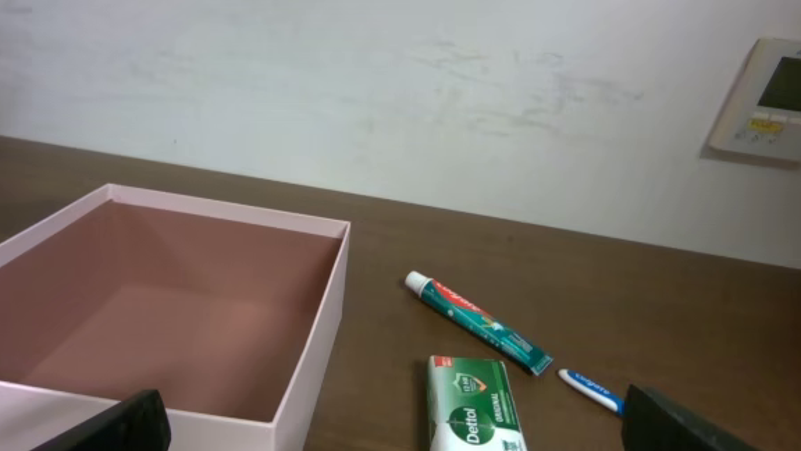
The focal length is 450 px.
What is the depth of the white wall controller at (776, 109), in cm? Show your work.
Physical size ≈ 12.8 cm
Endpoints: (770, 156), (786, 40)
Size in pixels = √((786 − 770)² + (156 − 40)²) = 117 px
Depth = focal length × physical size / size in pixels = 450 × 12.8 / 117 = 49.2 cm
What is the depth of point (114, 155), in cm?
64.2
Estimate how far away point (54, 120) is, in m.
0.631
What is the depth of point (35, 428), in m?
0.184
